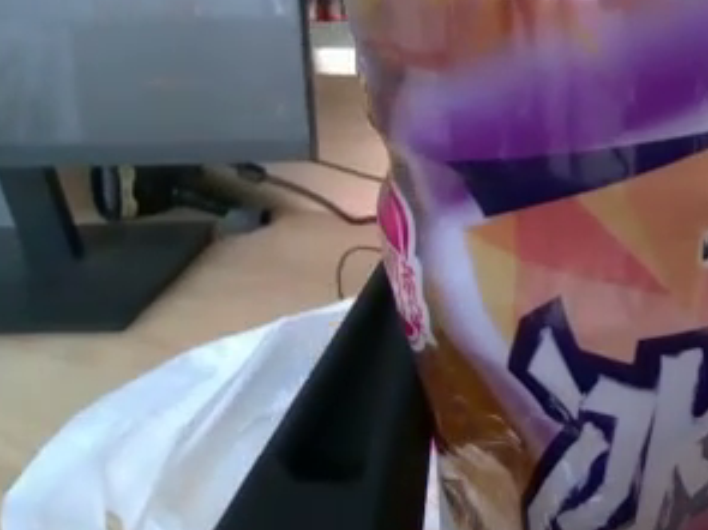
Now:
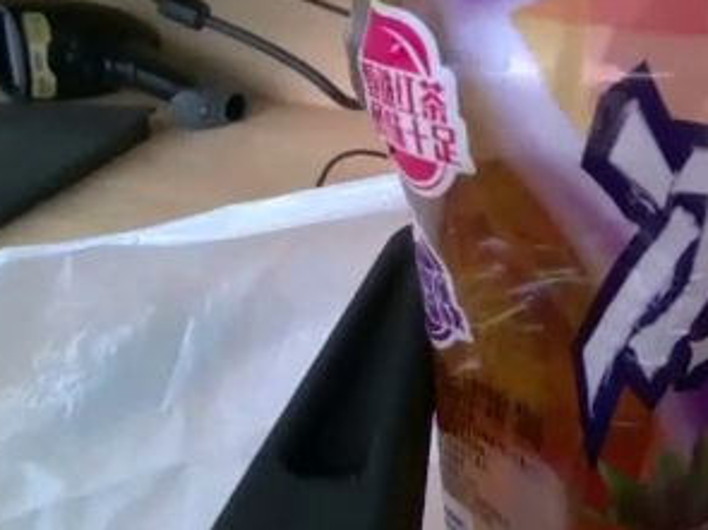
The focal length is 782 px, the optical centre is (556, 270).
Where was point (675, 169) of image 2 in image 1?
moved
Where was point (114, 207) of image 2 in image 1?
[209, 290]
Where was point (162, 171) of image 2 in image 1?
[229, 264]
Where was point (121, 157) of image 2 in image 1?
[199, 256]
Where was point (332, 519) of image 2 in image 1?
on the gripper
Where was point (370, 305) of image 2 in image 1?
on the gripper
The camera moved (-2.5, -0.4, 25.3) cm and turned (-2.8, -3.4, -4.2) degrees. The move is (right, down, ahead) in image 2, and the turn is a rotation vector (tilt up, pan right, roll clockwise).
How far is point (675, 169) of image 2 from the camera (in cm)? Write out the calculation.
In image 1: it moved, so can't triangulate
Depth ~ 6.6 cm
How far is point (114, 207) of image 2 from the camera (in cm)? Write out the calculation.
In image 1: (209, 290)
Lens distortion: small
Corrected for the turn = (209, 290) rotated by (2.8, 3.4, 4.2) degrees = (264, 229)
Parallax in x = 264 - 114 = 150 px
Pixels from centre = 264 - 556 = -292 px
Depth = (focal length * move right - pixels from centre * move ahead) / parallax = (782 * (-2.5) - (-292) * 25.3) / 150 = (-1955 - (-7387.6)) / 150 = 5432.6 / 150 = 36.2 cm
